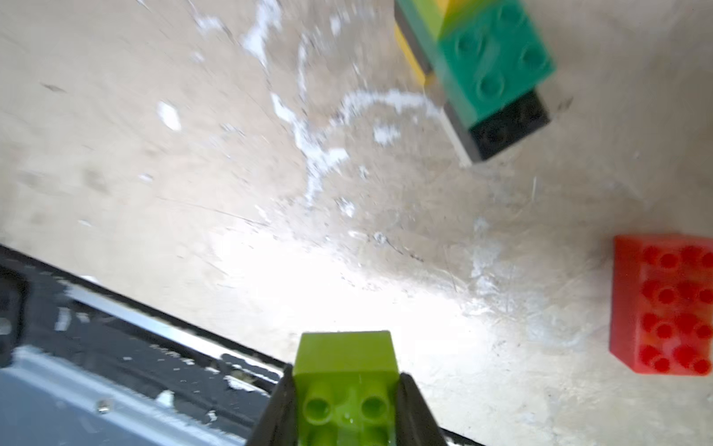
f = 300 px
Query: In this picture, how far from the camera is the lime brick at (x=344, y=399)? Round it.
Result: 0.09 metres.
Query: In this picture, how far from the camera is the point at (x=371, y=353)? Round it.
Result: 0.10 metres.
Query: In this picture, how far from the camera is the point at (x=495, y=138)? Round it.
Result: 0.13 metres.
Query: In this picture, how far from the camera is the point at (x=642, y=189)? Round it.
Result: 0.17 metres.
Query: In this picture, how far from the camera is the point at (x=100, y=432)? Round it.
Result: 0.22 metres.
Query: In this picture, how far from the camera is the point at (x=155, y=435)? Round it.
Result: 0.22 metres.
